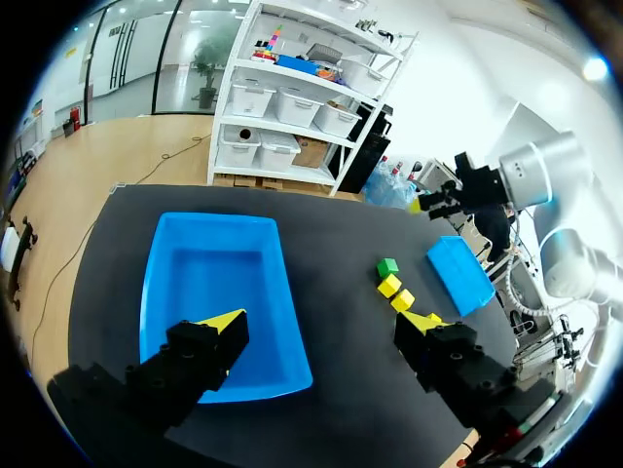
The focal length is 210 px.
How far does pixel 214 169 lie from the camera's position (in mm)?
1314

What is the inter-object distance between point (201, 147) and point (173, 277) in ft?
6.188

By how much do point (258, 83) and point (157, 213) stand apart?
1.381 m

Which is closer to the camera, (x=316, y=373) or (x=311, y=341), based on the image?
(x=316, y=373)

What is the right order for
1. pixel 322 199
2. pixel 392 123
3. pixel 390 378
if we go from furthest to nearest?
1. pixel 392 123
2. pixel 322 199
3. pixel 390 378

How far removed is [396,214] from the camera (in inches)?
24.87

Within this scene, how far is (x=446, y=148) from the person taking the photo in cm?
224.7

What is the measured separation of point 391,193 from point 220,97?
1.635 meters

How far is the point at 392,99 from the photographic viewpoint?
5.444 feet

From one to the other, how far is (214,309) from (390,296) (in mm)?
318

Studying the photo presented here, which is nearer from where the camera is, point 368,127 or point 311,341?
point 311,341

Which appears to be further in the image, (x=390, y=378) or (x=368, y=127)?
(x=368, y=127)

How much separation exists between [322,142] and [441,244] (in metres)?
1.399

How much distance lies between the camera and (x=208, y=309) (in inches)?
9.14

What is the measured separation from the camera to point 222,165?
1.331 meters

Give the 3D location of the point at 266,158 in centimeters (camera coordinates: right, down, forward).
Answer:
(-40.7, -59.3, 140.5)

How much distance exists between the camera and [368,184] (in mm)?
2056

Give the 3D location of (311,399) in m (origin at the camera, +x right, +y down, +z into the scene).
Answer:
(-0.012, 0.208, 0.206)

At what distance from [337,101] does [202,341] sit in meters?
1.997

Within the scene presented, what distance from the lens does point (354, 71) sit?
109.0cm

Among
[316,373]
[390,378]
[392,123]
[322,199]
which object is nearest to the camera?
[316,373]

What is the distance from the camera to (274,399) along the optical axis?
190 millimetres

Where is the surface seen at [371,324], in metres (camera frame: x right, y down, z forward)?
(0.086, 0.146, 0.322)
